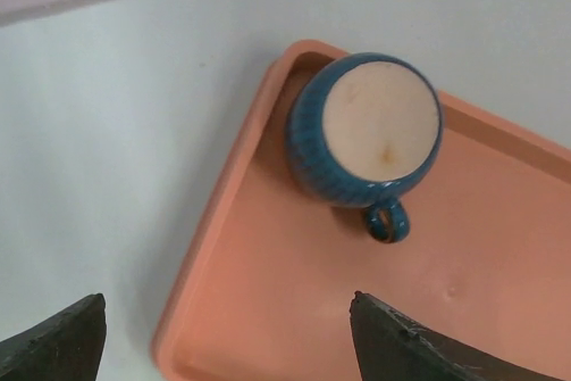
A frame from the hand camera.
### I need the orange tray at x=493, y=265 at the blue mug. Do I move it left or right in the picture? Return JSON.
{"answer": "left"}

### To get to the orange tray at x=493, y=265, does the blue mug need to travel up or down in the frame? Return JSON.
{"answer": "down"}

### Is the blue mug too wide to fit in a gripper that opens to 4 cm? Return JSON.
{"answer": true}

